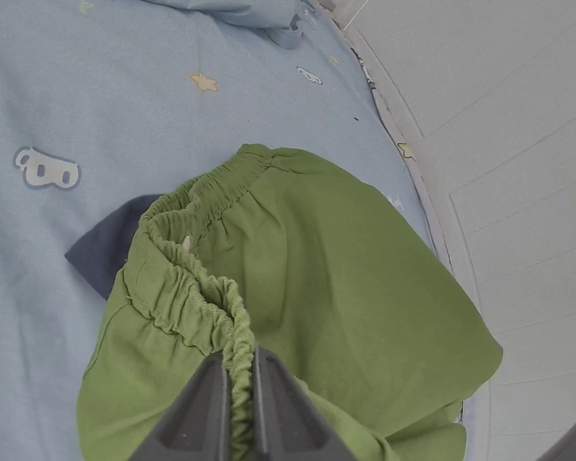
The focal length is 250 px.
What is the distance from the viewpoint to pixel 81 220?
5.38 inches

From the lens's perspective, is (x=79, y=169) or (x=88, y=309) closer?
(x=88, y=309)

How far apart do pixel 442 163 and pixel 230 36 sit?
0.433 metres

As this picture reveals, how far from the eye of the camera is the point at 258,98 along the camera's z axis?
0.966 feet

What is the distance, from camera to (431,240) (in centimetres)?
42.6

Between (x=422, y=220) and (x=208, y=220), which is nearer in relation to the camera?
(x=208, y=220)

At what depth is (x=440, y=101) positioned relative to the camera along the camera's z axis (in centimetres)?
45.5

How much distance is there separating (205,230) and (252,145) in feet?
0.304

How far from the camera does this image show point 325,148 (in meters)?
0.331

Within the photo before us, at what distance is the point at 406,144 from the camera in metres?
0.487

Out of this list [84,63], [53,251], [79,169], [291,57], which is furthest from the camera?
[291,57]

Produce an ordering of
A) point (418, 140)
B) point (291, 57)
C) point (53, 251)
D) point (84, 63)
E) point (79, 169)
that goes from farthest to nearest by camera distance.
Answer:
point (418, 140)
point (291, 57)
point (84, 63)
point (79, 169)
point (53, 251)

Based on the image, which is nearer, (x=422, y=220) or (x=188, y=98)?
(x=188, y=98)

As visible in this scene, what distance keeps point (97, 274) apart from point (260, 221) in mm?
116

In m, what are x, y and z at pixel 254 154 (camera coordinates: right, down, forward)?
(-0.028, -0.065, 0.208)

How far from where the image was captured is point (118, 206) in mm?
156

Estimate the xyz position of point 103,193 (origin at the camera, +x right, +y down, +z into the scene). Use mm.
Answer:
(-134, -27, 151)

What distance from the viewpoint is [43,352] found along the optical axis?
0.316 ft

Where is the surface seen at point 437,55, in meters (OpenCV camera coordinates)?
(0.345, -0.369, 0.455)

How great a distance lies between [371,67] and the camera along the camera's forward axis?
63.4 cm

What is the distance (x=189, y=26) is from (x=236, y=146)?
0.235m

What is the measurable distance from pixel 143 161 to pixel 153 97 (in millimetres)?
80

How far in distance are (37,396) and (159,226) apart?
0.131m
